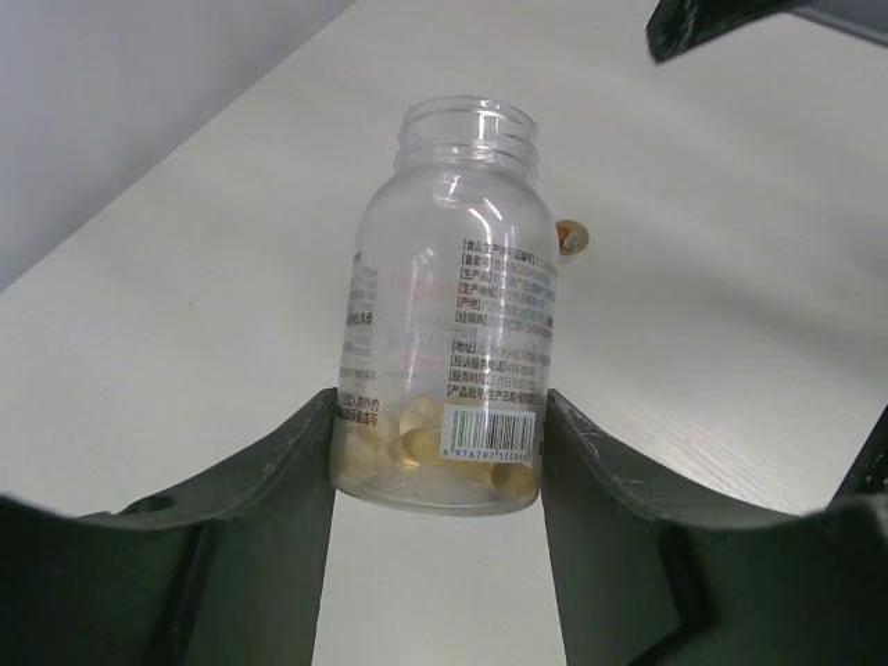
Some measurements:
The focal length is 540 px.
Is the breadth of the bottle smaller than 1 inch? Yes or no?
No
Quick one: depth of the bottle (inches)?
4.7 inches
What's the physical length of the bottle (inches)?
3.8 inches
